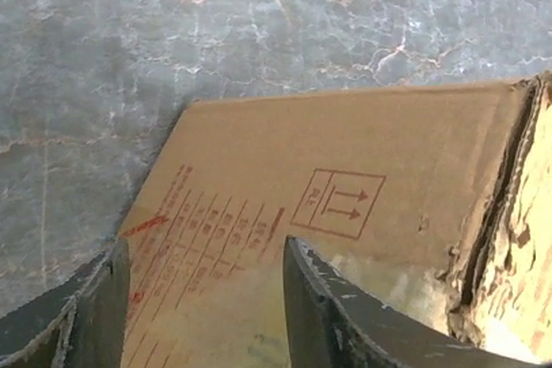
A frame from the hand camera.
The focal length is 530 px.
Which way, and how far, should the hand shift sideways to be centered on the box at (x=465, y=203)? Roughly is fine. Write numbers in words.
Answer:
right: seven centimetres
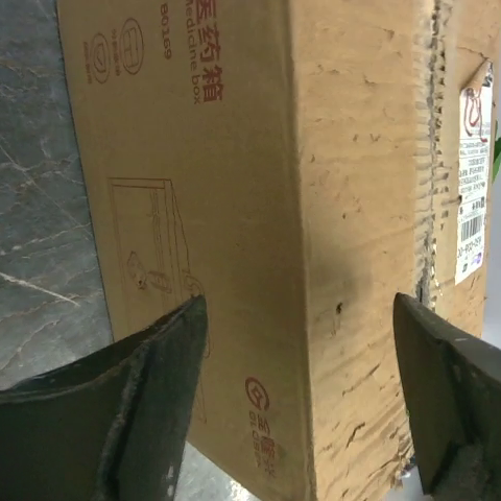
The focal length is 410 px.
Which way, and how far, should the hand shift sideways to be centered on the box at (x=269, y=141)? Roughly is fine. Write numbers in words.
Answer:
left: one centimetre
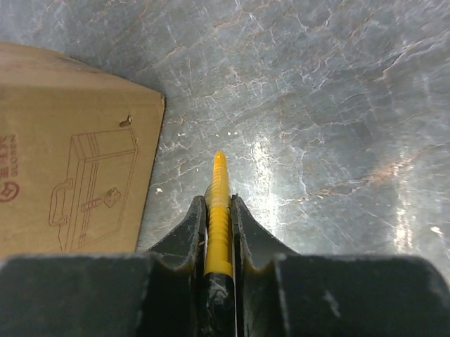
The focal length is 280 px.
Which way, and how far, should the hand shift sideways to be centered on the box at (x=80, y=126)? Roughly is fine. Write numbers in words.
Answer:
left: eleven centimetres
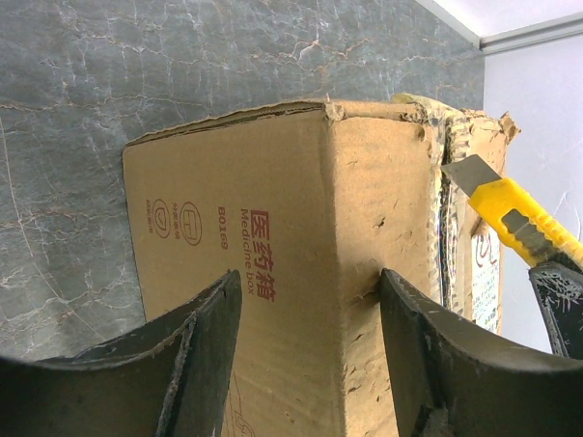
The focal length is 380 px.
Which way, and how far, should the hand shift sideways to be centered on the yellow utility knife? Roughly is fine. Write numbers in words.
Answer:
right: ten centimetres
